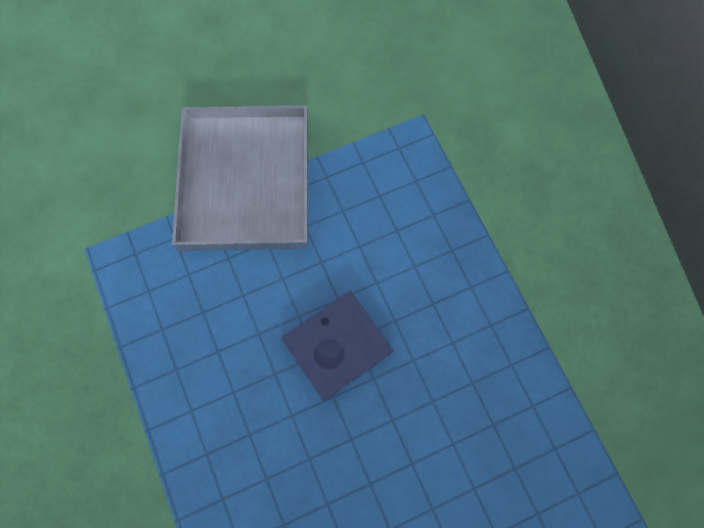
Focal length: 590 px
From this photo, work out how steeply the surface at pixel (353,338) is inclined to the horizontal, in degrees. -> 0
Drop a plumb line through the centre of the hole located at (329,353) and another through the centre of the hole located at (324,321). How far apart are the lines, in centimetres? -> 3
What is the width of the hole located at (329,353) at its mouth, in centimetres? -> 3
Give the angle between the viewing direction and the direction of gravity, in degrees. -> 17
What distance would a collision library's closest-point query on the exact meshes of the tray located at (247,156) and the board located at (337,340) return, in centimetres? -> 7
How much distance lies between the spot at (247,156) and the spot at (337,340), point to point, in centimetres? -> 23
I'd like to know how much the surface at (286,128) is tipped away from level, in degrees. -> 0
